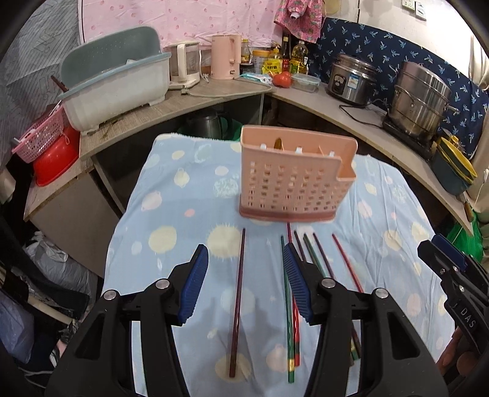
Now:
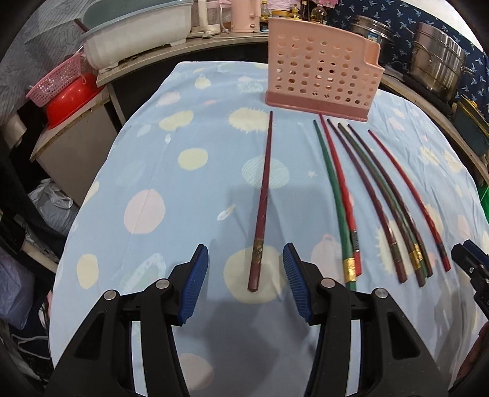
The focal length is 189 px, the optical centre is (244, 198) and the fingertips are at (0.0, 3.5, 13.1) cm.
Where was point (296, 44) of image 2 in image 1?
[268, 170]
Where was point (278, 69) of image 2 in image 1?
[250, 190]
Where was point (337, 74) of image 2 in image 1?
[307, 192]
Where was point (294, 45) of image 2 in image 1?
[265, 171]
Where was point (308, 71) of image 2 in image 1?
[279, 191]
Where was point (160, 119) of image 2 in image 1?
[149, 235]
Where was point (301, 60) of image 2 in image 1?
[272, 183]
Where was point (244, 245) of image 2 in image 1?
[225, 353]
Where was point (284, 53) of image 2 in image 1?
[256, 177]
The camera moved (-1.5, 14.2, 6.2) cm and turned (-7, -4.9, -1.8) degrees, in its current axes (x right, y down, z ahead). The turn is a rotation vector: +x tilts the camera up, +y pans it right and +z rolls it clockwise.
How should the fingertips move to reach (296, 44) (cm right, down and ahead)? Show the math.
Same point in image 1: (268, 170)
Lens distortion: too large to triangulate
Depth: about 18.4 cm
Right of the camera: about 7.0 cm
Down from the camera: about -20.8 cm
Offset = (right, down, depth) - fingertips = (7.0, -20.8, 18.4) - (0.0, 3.5, 13.1) = (7.0, -24.3, 5.3) cm
Would the fingertips close on that exact spot? no
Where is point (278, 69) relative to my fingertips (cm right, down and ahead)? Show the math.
Same point in image 1: (250, 190)
Lens distortion: too large to triangulate
Depth: about 22.6 cm
Right of the camera: about 4.9 cm
Down from the camera: about -18.8 cm
Offset = (right, down, depth) - fingertips = (4.9, -18.8, 22.6) - (0.0, 3.5, 13.1) = (4.9, -22.3, 9.5) cm
Would the fingertips close on that exact spot? no
